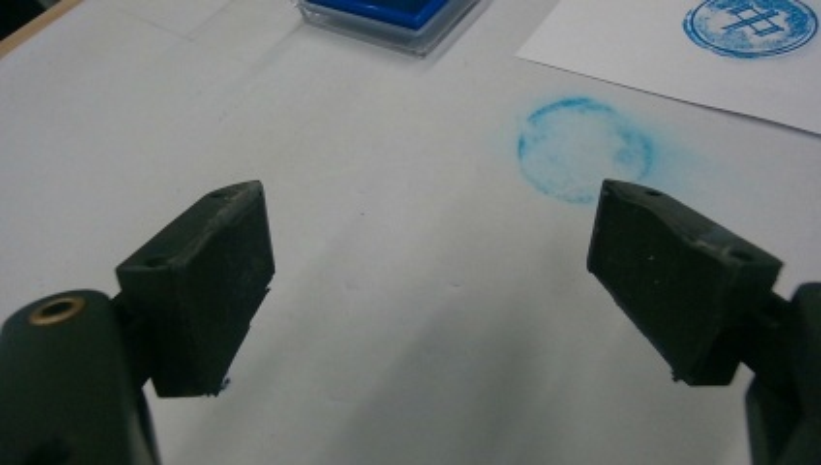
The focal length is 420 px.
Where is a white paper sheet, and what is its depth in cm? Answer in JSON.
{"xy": [620, 41], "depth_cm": 17.4}
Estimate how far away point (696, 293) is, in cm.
7.0
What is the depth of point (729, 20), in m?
0.166
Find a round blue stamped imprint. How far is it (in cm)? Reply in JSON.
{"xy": [583, 146], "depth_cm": 15.1}
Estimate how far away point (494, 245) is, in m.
0.138
